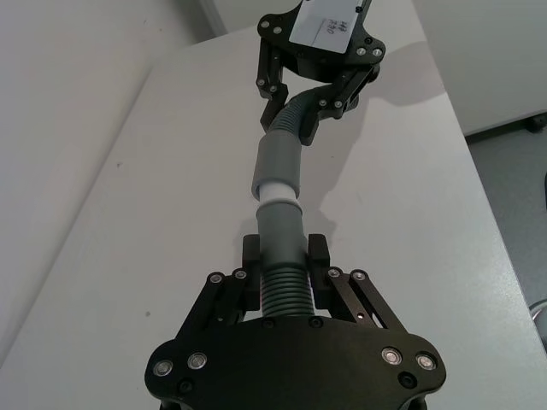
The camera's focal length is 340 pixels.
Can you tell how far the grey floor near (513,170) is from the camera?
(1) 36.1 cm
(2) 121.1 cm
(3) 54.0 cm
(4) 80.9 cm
2
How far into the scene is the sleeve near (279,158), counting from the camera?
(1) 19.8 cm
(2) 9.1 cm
1
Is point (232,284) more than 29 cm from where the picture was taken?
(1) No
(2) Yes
1
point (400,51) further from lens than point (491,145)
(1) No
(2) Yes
1
